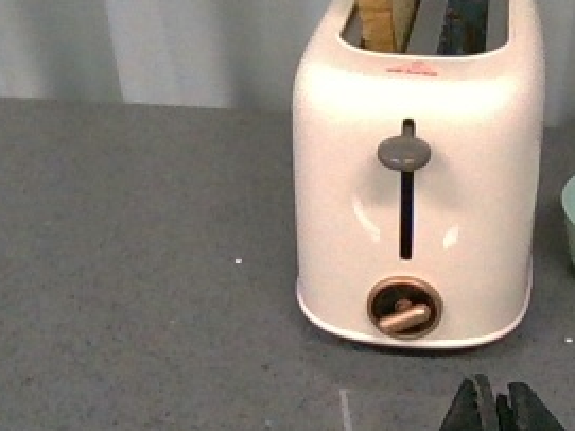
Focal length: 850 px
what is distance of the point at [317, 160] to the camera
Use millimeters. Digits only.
414

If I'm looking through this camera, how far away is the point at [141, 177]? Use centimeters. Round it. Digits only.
68

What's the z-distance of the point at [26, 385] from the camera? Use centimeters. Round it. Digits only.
47

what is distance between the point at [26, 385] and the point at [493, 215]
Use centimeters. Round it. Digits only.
26

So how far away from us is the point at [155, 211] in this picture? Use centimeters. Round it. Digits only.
63

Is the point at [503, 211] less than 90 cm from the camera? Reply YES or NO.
YES

